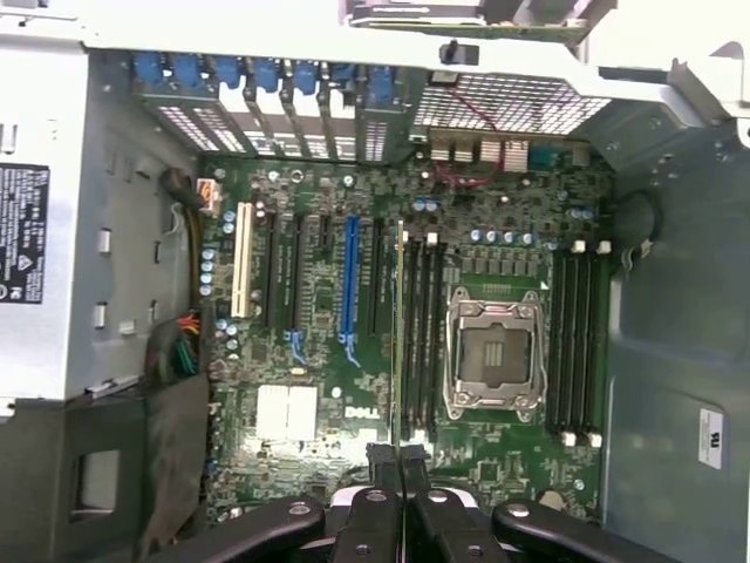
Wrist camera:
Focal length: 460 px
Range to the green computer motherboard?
36.1 cm.

